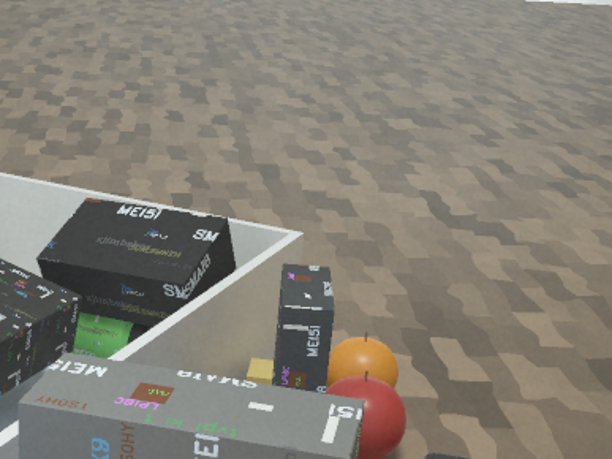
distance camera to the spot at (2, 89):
228.2 centimetres.
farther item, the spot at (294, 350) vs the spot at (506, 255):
The spot at (506, 255).
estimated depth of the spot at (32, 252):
120.7 centimetres.
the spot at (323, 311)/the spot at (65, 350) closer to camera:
The spot at (323, 311).
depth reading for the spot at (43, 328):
84.3 centimetres.
